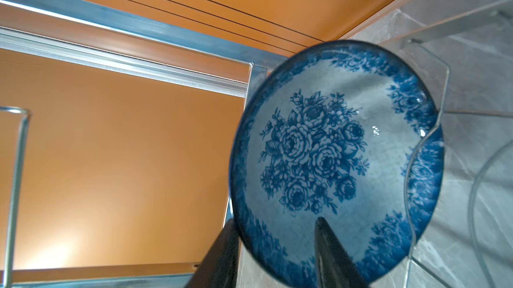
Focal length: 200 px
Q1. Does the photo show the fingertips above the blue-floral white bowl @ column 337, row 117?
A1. No.

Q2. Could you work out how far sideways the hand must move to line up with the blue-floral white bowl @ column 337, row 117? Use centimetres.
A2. Just about 3.5 cm to the right.

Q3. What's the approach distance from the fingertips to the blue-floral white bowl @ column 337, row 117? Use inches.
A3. 1.8 in ahead.

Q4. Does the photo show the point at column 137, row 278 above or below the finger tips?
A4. In the photo, the point at column 137, row 278 is below the finger tips.

